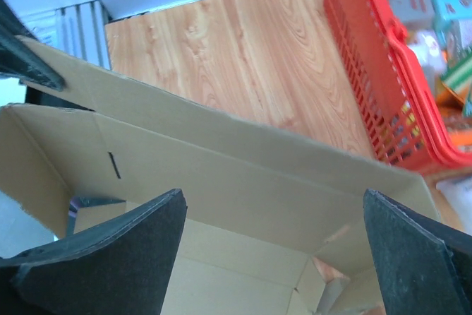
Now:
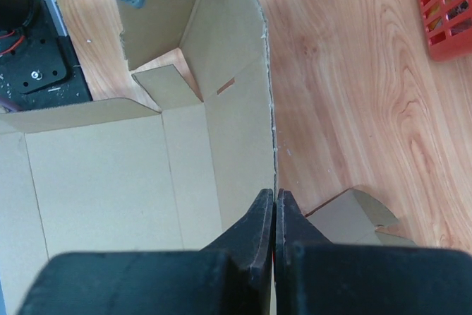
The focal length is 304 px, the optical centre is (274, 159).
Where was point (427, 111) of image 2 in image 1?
hidden
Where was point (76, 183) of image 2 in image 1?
hidden
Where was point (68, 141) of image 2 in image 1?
hidden
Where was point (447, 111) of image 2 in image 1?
hidden
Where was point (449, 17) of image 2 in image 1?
[388, 155]
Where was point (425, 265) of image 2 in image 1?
on the gripper
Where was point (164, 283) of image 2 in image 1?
on the gripper
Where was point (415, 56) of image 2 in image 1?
hidden
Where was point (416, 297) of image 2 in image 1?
on the gripper
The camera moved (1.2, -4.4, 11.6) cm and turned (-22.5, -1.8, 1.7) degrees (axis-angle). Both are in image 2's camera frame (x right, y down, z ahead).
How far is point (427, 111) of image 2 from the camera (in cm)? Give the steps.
Same point in image 1: hidden, so can't triangulate
Depth by eye ≈ 35.8 cm
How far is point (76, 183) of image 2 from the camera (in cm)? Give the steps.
Same point in image 1: hidden, so can't triangulate
Depth by eye ≈ 37.3 cm
